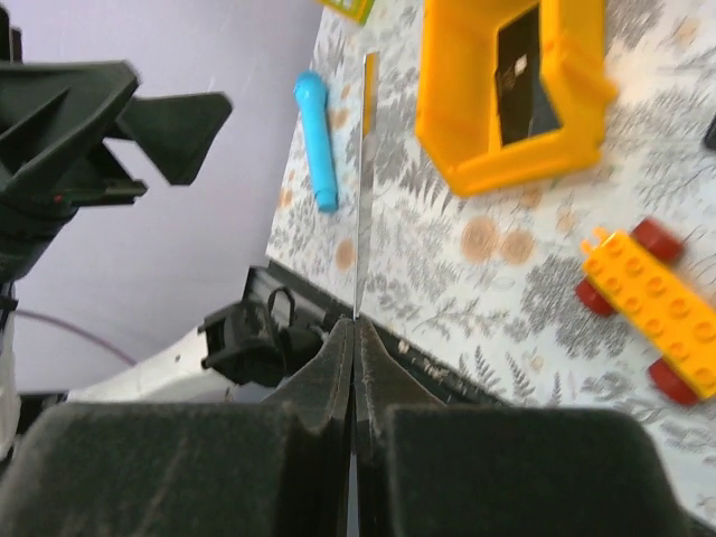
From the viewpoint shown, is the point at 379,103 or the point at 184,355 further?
the point at 379,103

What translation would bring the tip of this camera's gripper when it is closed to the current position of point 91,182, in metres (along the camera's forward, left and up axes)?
(0.110, 0.158, 0.073)

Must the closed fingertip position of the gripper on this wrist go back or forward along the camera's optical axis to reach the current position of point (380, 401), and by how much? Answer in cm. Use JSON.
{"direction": "back", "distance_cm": 6.8}

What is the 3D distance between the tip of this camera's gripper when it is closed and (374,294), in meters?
0.35

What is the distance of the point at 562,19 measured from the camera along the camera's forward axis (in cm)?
25.7

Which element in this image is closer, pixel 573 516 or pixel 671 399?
pixel 573 516

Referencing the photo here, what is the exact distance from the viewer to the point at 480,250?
0.38 metres

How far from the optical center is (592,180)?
0.997ft

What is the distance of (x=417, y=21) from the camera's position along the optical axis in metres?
0.50

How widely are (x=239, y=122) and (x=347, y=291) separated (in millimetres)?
386

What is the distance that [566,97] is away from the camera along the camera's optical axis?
0.26 meters

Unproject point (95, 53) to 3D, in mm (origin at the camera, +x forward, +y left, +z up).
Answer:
(610, 370, 309)

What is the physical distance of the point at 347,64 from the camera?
62.6 cm

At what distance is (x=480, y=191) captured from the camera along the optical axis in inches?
13.89

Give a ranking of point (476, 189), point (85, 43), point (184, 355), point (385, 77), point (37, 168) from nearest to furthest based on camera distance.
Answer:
1. point (37, 168)
2. point (476, 189)
3. point (184, 355)
4. point (385, 77)
5. point (85, 43)

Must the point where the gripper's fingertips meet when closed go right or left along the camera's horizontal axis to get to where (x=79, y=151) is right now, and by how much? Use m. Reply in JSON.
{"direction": "left", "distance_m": 0.139}

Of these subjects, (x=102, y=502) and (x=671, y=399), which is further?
(x=671, y=399)

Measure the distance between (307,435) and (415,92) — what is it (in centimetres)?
49.8

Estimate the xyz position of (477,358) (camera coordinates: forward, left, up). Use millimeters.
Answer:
(364, -98, -71)

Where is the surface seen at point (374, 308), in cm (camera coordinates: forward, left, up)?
(49.2, -1.7, -3.9)

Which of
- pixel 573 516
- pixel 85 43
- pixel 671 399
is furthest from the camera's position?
pixel 85 43

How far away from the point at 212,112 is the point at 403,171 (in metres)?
0.24

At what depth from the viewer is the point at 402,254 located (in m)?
0.46

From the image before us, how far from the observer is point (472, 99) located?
374 mm

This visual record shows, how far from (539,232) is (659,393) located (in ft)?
0.44

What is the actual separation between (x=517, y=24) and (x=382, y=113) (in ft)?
0.64

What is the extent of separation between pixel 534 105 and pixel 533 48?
50 mm
